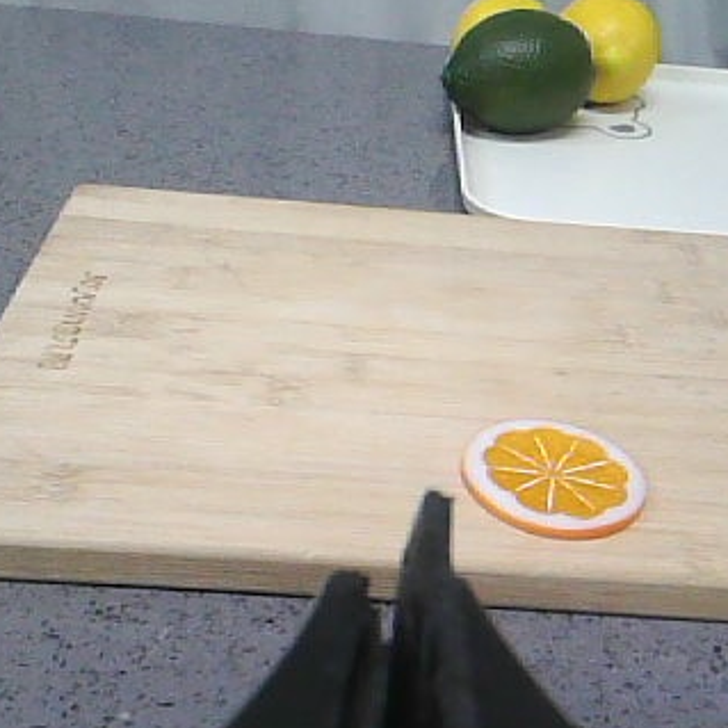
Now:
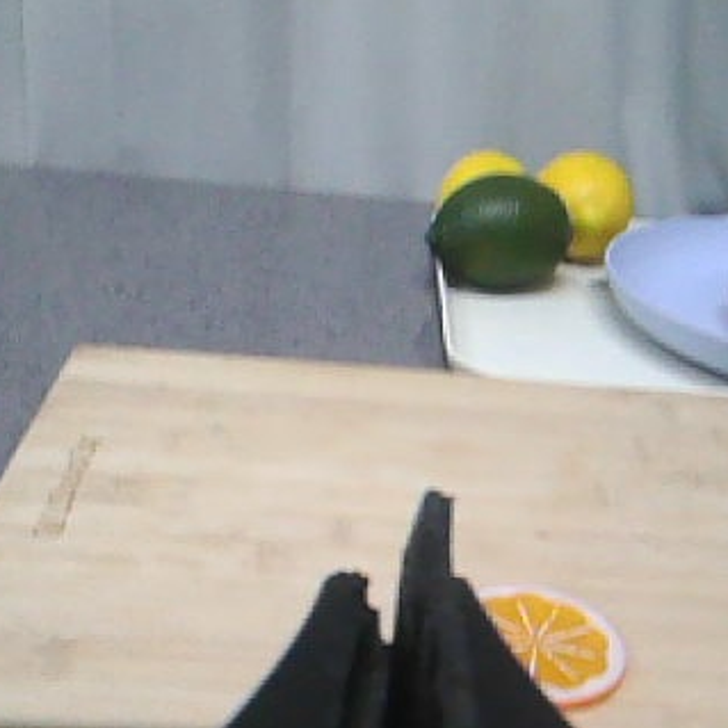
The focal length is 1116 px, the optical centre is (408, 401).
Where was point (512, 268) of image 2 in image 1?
[531, 111]
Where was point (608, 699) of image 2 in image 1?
[626, 527]
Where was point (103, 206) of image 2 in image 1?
[104, 47]
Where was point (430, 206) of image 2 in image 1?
[446, 48]
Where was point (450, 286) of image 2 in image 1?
[467, 129]
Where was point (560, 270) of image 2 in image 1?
[581, 114]
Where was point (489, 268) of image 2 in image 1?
[507, 111]
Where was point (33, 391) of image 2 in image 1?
[35, 230]
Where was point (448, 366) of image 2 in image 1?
[464, 208]
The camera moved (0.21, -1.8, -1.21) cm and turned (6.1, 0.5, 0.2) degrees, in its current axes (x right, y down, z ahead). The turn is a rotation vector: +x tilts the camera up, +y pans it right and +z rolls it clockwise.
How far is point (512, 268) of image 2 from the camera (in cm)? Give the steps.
In image 1: (531, 111)
Lens distortion: small
Without the rotation = (531, 111) rotated by (-6.1, -0.5, -0.2) degrees = (518, 235)
Disparity in y = 235 - 268 = -33 px
Pixels from centre = 235 - 401 = -166 px
Depth = (focal length × move down - pixels from centre × move ahead) / disparity = (1116 × (-1.8) - (-166) × (-1.21)) / (-33) = (-2008.8 - 200.86) / (-33) = -2209.66 / (-33) = 67.0 cm
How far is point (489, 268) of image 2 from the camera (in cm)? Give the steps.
In image 1: (507, 111)
Lens distortion: small
Without the rotation = (507, 111) rotated by (-6.1, -0.5, -0.2) degrees = (494, 235)
Disparity in y = 235 - 268 = -33 px
Pixels from centre = 235 - 401 = -166 px
Depth = (focal length × move down - pixels from centre × move ahead) / disparity = (1116 × (-1.8) - (-166) × (-1.21)) / (-33) = (-2008.8 - 200.86) / (-33) = -2209.66 / (-33) = 67.0 cm
